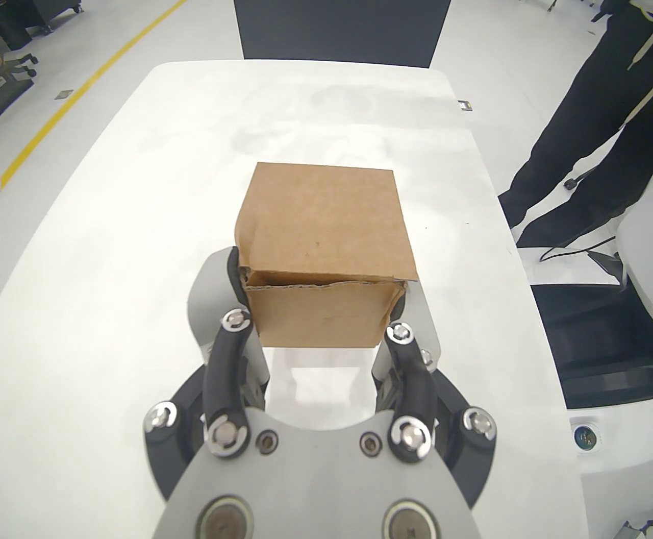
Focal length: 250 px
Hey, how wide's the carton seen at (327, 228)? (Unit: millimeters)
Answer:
approximately 75 mm
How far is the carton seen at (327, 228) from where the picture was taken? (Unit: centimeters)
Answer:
approximately 11.3 cm
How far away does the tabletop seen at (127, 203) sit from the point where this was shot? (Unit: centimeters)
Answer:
approximately 30.5 cm
